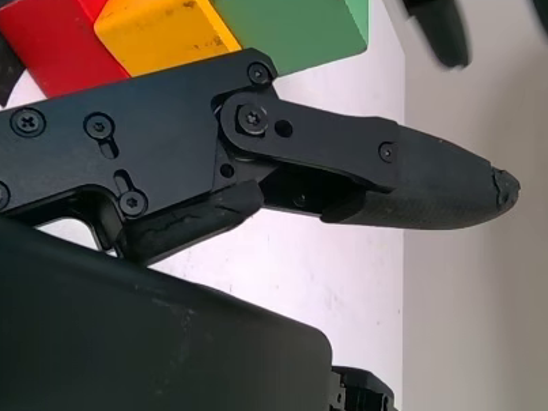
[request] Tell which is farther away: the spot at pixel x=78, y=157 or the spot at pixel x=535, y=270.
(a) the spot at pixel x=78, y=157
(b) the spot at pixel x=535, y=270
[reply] (b) the spot at pixel x=535, y=270
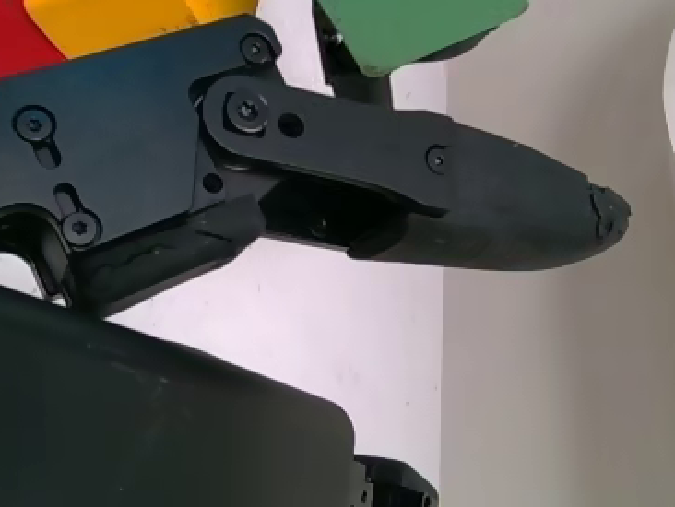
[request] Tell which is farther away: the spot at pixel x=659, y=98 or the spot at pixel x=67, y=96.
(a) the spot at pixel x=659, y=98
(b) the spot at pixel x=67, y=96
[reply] (a) the spot at pixel x=659, y=98
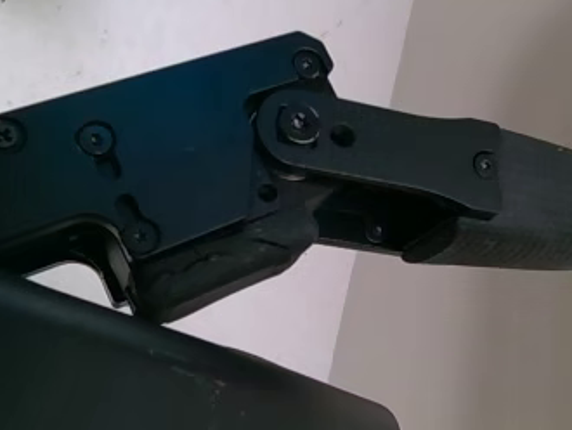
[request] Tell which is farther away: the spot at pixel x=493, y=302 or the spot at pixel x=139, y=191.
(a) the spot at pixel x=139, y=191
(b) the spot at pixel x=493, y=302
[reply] (b) the spot at pixel x=493, y=302
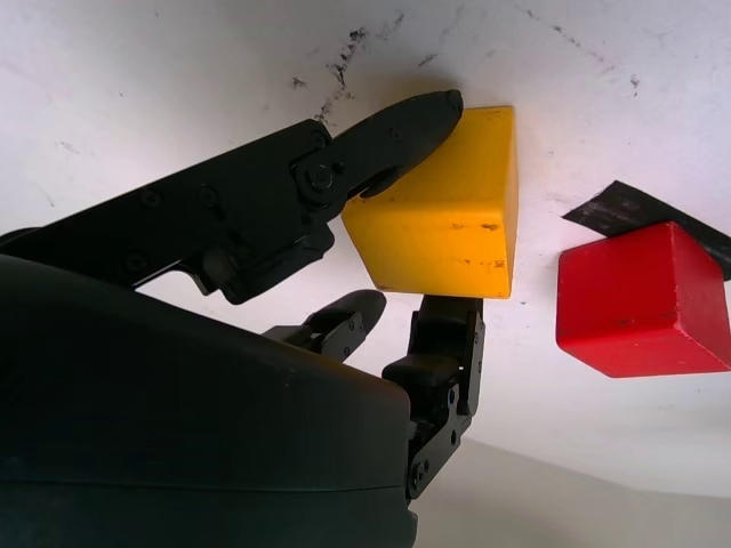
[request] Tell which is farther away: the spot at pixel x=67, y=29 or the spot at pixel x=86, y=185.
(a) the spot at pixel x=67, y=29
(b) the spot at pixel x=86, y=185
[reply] (b) the spot at pixel x=86, y=185
